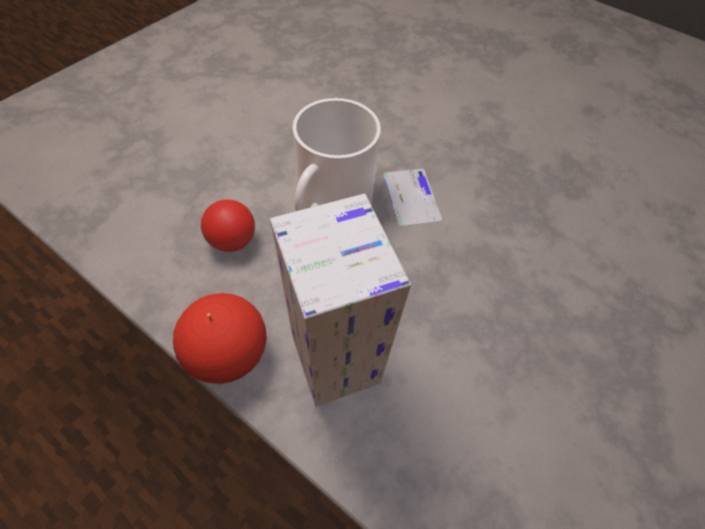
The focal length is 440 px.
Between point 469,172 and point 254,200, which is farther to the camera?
point 469,172

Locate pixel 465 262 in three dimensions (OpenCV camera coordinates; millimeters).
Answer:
(128, -2, 495)

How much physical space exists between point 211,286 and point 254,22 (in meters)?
0.507

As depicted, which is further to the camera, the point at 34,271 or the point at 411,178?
the point at 34,271

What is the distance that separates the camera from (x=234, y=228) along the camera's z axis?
0.449 metres

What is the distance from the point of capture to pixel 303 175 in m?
0.431

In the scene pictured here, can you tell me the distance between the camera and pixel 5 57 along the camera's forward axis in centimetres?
193.8

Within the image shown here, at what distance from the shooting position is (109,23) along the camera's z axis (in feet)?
6.927

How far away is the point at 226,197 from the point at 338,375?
0.285 metres

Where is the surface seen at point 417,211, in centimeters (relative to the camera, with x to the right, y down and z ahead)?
(7.8, -6.4, 53.0)

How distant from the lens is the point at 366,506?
0.361m

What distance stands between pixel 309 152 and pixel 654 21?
2.477 feet

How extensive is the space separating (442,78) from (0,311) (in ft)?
4.592

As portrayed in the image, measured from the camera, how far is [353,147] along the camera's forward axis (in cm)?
52.1

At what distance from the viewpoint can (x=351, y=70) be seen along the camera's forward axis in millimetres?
676

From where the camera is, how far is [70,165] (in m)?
0.548

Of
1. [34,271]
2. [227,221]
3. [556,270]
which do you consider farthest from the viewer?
[34,271]
